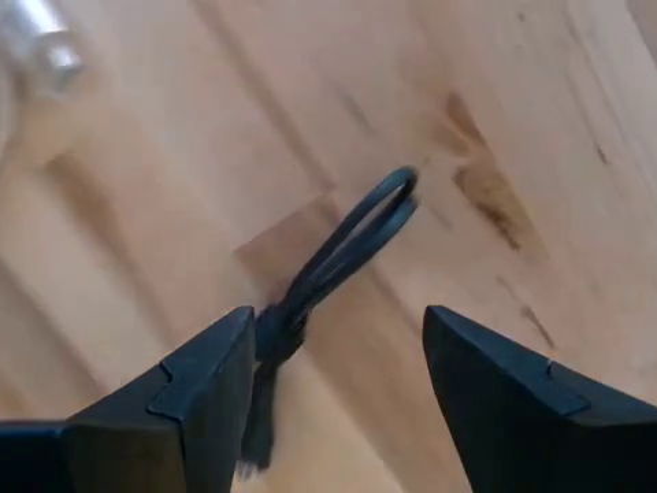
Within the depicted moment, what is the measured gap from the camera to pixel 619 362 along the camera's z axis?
5.93 inches

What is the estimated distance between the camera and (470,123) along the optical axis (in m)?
0.134

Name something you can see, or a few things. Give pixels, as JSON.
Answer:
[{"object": "black looped cable", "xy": [329, 267]}]

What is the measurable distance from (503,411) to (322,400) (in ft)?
0.366

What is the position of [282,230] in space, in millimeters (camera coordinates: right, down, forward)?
(-16, -6, 154)

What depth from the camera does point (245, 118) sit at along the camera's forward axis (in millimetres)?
143

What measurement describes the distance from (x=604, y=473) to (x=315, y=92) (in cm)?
11.8

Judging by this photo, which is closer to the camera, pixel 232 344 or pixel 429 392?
pixel 232 344

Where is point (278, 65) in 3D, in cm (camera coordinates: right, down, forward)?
(-1.6, -5.6, 13.6)

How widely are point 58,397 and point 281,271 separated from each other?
0.435 ft

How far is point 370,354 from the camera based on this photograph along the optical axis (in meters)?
0.165

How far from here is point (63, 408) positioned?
0.202m

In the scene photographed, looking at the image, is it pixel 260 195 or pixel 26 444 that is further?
pixel 260 195

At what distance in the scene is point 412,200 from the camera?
141 millimetres

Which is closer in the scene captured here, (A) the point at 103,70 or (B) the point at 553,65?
(B) the point at 553,65

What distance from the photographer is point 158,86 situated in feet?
0.474

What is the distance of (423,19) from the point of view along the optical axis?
0.126 m

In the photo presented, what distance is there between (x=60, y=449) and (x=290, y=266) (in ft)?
0.410
